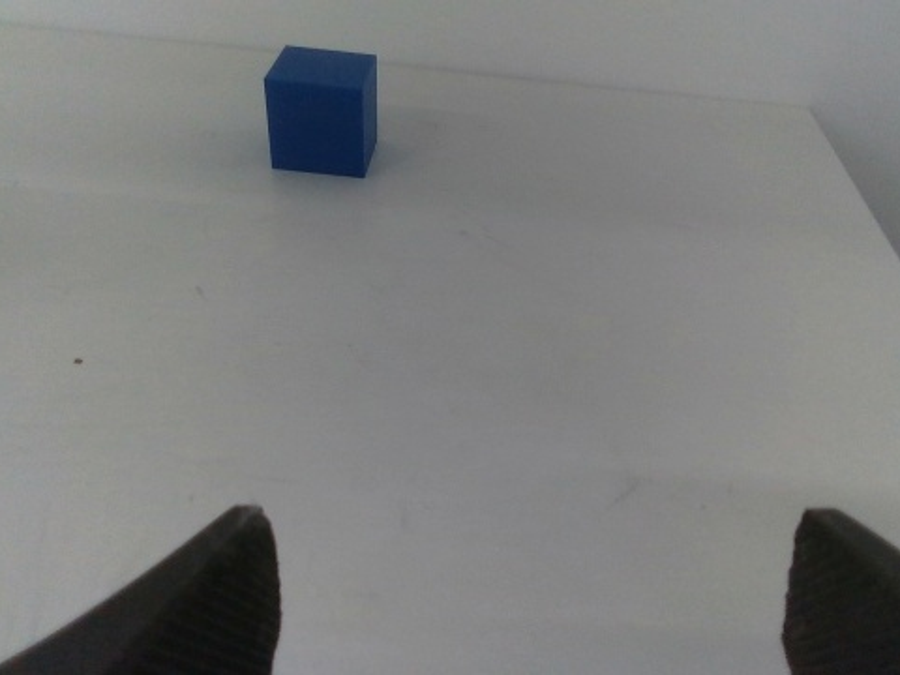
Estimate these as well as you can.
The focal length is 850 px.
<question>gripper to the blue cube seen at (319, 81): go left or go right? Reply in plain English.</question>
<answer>To bring the tool in line with the blue cube seen at (319, 81), nudge it left.</answer>
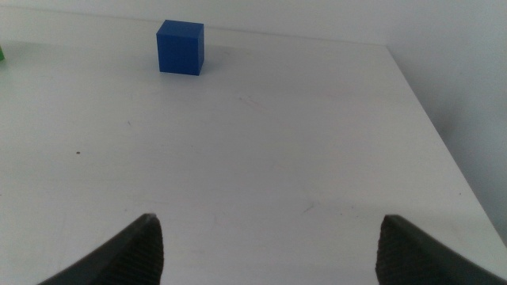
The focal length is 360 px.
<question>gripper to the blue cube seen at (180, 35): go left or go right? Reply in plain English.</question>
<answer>To bring the tool in line with the blue cube seen at (180, 35), nudge it left.</answer>
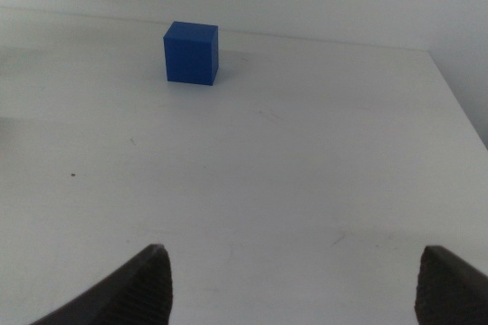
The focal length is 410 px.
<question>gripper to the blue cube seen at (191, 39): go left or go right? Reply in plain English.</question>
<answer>To bring the tool in line with the blue cube seen at (191, 39), nudge it left.</answer>
